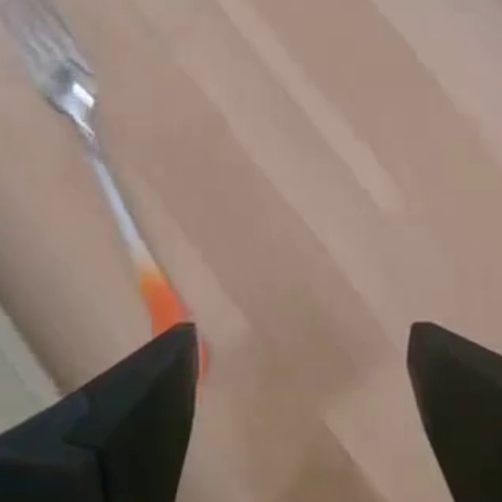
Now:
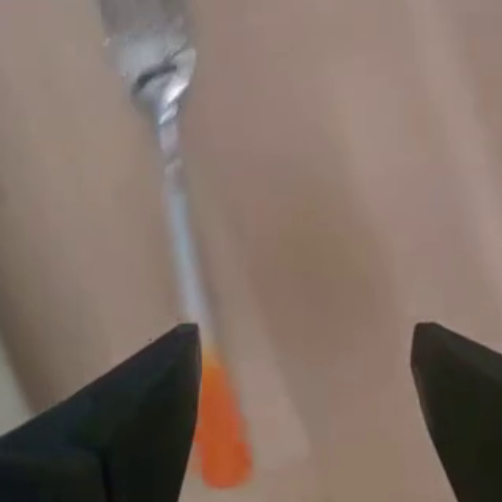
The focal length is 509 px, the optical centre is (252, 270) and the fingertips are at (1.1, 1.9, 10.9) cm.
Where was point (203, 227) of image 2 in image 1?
[125, 179]
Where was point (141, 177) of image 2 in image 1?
[72, 159]
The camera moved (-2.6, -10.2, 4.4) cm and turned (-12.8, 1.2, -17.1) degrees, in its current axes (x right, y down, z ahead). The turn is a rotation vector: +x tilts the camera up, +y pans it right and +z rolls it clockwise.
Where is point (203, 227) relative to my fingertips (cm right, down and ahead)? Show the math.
In image 1: (125, 179)
Lens distortion: small
With the camera's turn undone = (125, 179) rotated by (12.8, -1.2, 17.1) degrees = (156, 16)
Shift in y = 16 − 227 = -211 px
Pixels from centre = 16 − 270 = -254 px
Depth = (focal length × move down − pixels from centre × move ahead) / shift = (509 × (-10.2) − (-254) × 4.4) / (-211) = (-5191.8 − (-1117.6)) / (-211) = -4074.2 / (-211) = 19.3 cm
Right of the camera = (x − centre x) × depth / focal length = (203 − 252) × 19.3 / 509 = -1.9 cm
Down from the camera = (y − centre y) × depth / focal length = (227 − 270) × 19.3 / 509 = -1.6 cm
Offset = (right, down, depth) − fingertips = (-1.9, -1.6, 19.3) − (1.1, 1.9, 10.9) = (-3.0, -3.5, 8.4) cm
Between the fingers? no
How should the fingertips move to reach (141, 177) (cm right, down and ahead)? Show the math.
In image 1: (72, 159)
Lens distortion: small
With the camera's turn undone = (72, 159) rotated by (12.8, -1.2, 17.1) degrees = (106, -25)
Shift in y = -25 − 177 = -202 px
Pixels from centre = -25 − 270 = -295 px
Depth = (focal length × move down − pixels from centre × move ahead) / shift = (509 × (-10.2) − (-295) × 4.4) / (-202) = (-5191.8 − (-1298)) / (-202) = -3893.8 / (-202) = 19.3 cm
Right of the camera = (x − centre x) × depth / focal length = (141 − 252) × 19.3 / 509 = -4.2 cm
Down from the camera = (y − centre y) × depth / focal length = (177 − 270) × 19.3 / 509 = -3.5 cm
Offset = (right, down, depth) − fingertips = (-4.2, -3.5, 19.3) − (1.1, 1.9, 10.9) = (-5.3, -5.4, 8.4) cm
Between the fingers? no
